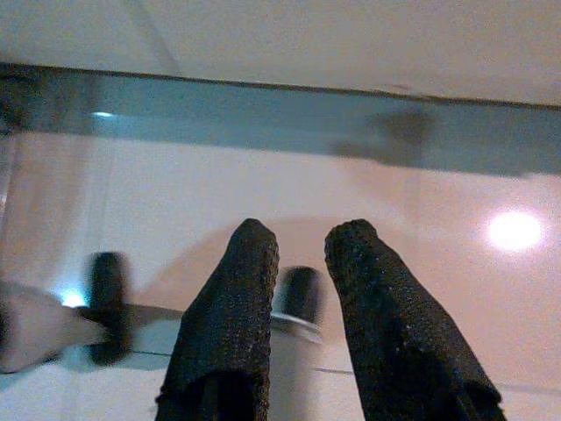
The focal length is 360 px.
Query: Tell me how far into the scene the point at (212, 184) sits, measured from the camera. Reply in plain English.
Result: The z-distance from the camera to the point at (212, 184) is 65.6 cm.
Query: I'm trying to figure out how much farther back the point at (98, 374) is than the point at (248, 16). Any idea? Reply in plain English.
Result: In this image, the point at (98, 374) is behind the point at (248, 16) by roughly 19.5 cm.
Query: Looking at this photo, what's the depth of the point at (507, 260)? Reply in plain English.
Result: Looking through the camera, the point at (507, 260) is about 61.0 cm away.
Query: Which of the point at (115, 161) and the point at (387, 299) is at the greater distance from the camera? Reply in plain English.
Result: Between the point at (115, 161) and the point at (387, 299), the object deeper in the scene is the point at (115, 161).
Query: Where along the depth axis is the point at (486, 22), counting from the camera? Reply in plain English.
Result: Along the camera's viewing axis, the point at (486, 22) is 40.0 cm out.
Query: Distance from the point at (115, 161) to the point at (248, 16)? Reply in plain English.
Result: Straight-line distance, the point at (248, 16) to the point at (115, 161): 39.5 cm.
